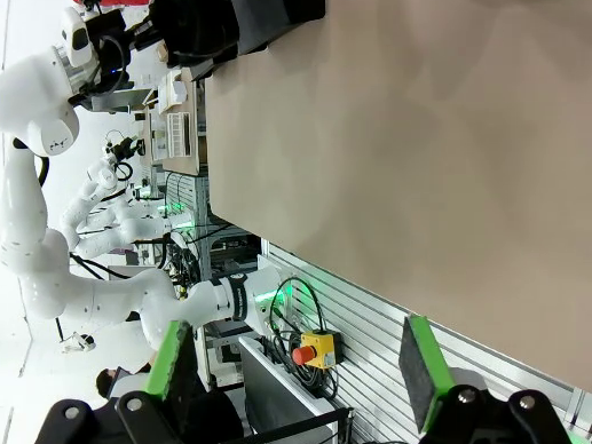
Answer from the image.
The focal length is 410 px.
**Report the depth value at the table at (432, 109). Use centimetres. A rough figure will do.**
42 cm

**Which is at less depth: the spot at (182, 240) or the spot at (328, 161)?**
The spot at (328, 161)

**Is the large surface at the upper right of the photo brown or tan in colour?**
Yes, the surface is a brownish tan colour.

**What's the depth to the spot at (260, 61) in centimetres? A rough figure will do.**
80 cm

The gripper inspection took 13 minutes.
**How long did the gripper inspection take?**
13 minutes

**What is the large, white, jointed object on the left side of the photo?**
It is a robotic arm.

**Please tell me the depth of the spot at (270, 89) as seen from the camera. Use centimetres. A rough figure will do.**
77 cm

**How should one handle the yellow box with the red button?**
Avoid pressing the button accidentally.

